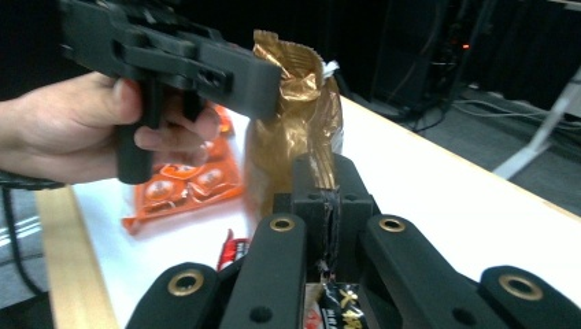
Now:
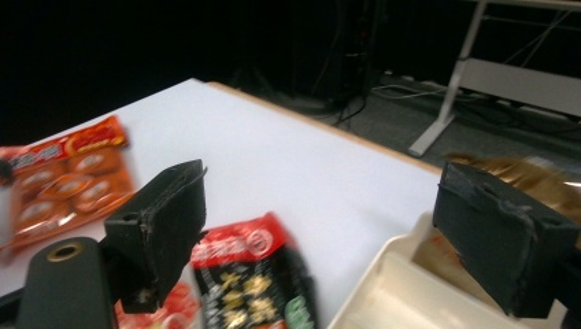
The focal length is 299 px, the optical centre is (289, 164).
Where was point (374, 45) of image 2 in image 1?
[468, 56]
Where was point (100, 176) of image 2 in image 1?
[212, 162]
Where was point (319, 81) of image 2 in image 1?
[400, 88]
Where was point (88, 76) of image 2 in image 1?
hidden
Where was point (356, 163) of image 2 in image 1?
[473, 191]
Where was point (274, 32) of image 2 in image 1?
[361, 32]
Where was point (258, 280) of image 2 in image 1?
hidden
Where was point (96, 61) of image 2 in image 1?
hidden
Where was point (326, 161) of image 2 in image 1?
[438, 182]
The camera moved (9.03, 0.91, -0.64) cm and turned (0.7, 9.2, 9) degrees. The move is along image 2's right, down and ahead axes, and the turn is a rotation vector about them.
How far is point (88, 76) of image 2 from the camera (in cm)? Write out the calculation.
Match in image 1: hidden, so can't triangulate
Depth by eye ≈ 109.2 cm
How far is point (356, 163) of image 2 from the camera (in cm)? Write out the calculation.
Match in image 1: (473, 191)
Lens distortion: small
Corrected for the turn = (473, 191) rotated by (-0.7, -9.2, -9) degrees = (415, 169)
Parallax in x = 415 − 356 = 59 px
Pixels from centre = 415 − 289 = 126 px
Depth = (focal length × move right − pixels from centre × move ahead) ÷ parallax = (299 × 9.03 − 126 × (-0.64)) ÷ 59 = (2699.97 − (-80.64)) ÷ 59 = 2780.61 ÷ 59 = 47.1 cm
